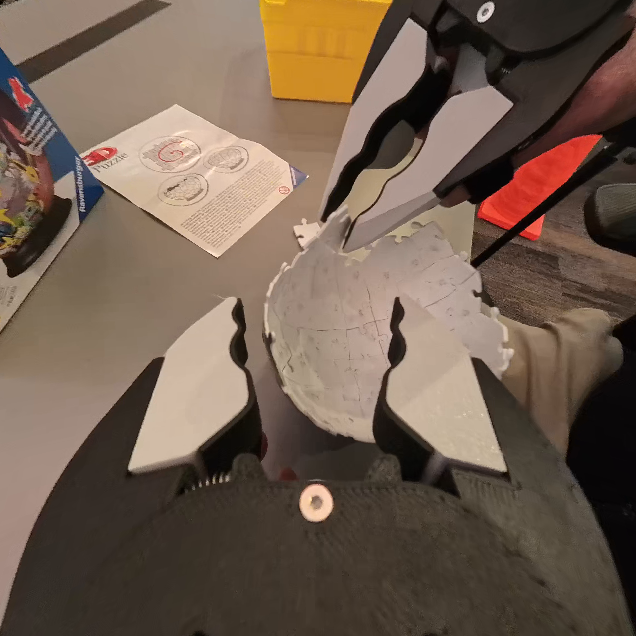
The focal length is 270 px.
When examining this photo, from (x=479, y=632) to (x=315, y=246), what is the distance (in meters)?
0.15

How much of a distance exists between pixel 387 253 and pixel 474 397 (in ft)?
0.41

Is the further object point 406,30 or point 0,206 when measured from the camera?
point 0,206

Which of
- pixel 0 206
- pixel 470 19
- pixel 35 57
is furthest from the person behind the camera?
pixel 35 57

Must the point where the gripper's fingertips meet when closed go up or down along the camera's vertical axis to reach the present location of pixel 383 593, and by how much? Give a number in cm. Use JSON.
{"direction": "down", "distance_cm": 5.1}

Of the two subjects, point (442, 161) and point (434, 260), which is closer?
point (442, 161)

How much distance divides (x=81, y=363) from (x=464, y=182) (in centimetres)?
27.6

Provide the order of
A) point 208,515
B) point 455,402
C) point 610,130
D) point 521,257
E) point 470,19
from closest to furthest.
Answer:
point 208,515
point 455,402
point 470,19
point 610,130
point 521,257

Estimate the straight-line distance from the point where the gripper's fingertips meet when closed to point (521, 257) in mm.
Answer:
1462

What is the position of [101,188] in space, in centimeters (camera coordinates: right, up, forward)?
(-21.6, 12.9, 26.6)

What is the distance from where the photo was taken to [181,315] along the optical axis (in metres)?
0.22

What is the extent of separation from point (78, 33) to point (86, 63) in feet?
0.30

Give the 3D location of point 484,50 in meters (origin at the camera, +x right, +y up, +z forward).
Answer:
(0.074, 0.119, 0.119)

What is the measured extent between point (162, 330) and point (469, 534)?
0.23 metres

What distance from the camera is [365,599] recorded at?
39 millimetres

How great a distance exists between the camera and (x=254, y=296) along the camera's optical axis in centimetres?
23.4

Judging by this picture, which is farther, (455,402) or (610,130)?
(610,130)

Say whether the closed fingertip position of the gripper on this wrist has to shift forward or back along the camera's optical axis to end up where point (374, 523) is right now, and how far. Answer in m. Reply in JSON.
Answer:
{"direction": "back", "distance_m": 0.096}

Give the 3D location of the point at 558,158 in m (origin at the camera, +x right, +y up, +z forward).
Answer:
(0.942, 0.623, 1.045)

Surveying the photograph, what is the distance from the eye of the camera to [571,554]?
4.6 cm

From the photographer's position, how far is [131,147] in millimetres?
301

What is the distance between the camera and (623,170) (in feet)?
5.29

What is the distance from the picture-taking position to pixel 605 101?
0.12 m

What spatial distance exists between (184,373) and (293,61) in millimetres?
414

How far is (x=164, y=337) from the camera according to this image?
0.693 ft

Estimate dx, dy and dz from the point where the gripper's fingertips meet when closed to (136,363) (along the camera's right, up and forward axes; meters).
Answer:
(-0.137, -0.044, 0.058)

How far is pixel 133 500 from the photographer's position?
5.3 cm
